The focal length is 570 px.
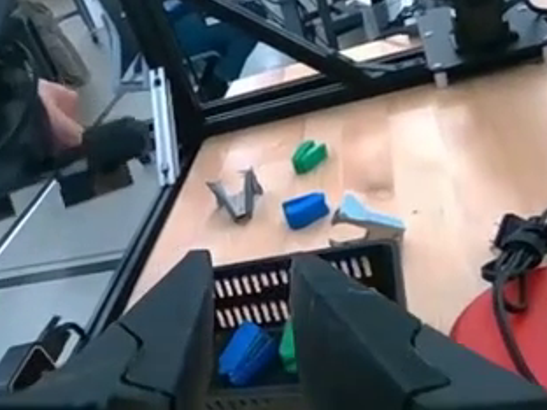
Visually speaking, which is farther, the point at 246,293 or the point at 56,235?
the point at 56,235

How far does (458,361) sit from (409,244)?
387 mm

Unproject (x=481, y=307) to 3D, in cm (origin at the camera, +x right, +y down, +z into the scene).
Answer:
(11.6, 5.8, 34.0)

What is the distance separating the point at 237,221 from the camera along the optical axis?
21.64 inches

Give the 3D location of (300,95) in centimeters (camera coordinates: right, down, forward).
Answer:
(3.2, -13.6, 70.8)

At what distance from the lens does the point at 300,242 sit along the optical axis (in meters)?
0.49

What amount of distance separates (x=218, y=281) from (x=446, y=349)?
31.6 centimetres

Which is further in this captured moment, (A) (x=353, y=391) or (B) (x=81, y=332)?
(B) (x=81, y=332)

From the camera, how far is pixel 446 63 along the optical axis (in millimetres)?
640

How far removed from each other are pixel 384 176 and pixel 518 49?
221mm

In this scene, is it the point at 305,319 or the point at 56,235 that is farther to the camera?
the point at 56,235

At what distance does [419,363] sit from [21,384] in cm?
36.8

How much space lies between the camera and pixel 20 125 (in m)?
0.31

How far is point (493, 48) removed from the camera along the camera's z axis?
2.086ft

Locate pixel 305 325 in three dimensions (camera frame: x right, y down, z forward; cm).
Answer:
(0.5, 2.0, 9.8)

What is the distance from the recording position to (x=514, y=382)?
0.07 m

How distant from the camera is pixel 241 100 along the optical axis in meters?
0.75

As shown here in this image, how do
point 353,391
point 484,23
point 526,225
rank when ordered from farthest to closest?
point 484,23
point 526,225
point 353,391

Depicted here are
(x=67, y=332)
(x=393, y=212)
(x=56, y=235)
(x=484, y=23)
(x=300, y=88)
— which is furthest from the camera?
(x=56, y=235)

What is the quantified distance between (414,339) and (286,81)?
692 mm

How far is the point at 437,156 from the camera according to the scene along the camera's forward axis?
534 millimetres

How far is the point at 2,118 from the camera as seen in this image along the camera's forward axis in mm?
304

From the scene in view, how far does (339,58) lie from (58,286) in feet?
5.72
